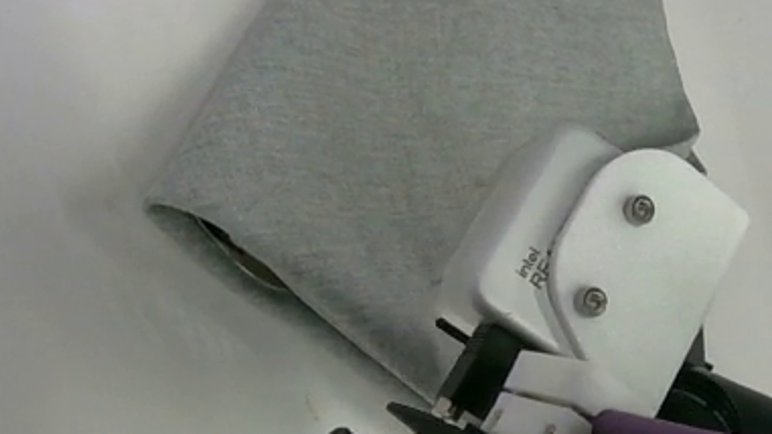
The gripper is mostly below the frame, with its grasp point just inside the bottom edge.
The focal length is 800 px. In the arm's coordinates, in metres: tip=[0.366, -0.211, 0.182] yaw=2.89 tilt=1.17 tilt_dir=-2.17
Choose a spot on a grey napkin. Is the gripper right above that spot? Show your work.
Grey napkin: pixel (473, 11)
Spot straight below the gripper: (490, 429)
Offset right in the picture ≈ 0.121 m, after correcting for the viewing angle (in raw pixels, the point is left of the landing spot)
Offset up in the picture ≈ 0.211 m
Picture right, in the arm's axes = (cos(yaw), sin(yaw)) = (cos(2.89), sin(2.89)) = (-0.969, 0.249)
Picture up, in the arm's axes = (-sin(yaw), cos(yaw)) = (-0.249, -0.969)
Move = offset right × picture right + offset up × picture up = 0.121 × (-0.969, 0.249) + 0.211 × (-0.249, -0.969) = (-0.170, -0.174) m
New position = tip + move = (0.366, -0.211) + (-0.170, -0.174) = (0.196, -0.385) m
Length of the move = √((-0.170)² + (-0.174)²) = 0.243 m
Lined up (within 0.02 m)? 0.243 ≥ 0.02, so no
